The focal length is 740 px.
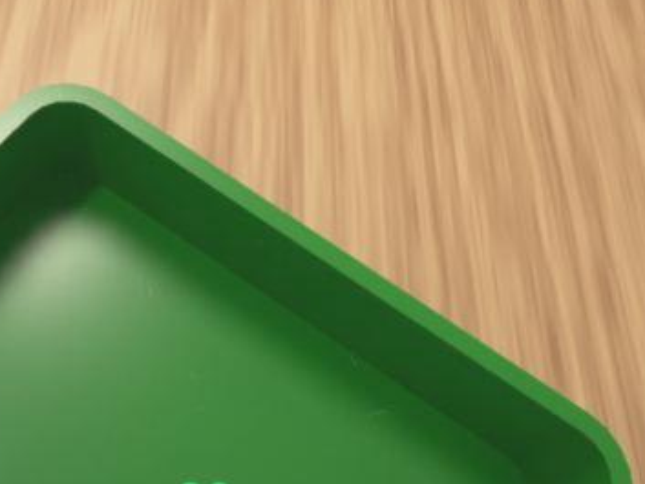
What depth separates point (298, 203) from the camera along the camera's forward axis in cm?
21.9

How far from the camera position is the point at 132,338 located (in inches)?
7.26

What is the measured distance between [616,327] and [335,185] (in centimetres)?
9.6

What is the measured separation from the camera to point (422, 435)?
0.196 metres

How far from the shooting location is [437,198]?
0.768 feet

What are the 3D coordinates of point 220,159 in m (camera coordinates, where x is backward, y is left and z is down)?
(-0.217, 0.030, -0.025)

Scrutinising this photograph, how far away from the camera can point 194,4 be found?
239mm

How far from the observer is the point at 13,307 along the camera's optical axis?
0.179m

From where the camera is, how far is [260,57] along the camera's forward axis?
0.238 meters

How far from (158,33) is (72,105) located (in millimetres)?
69

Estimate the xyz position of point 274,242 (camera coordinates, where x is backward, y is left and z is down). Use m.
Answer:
(-0.176, 0.011, 0.000)

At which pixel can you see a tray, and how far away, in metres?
[126, 375], 0.180 metres

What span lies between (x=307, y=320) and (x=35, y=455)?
0.075 m

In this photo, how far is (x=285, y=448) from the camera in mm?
184
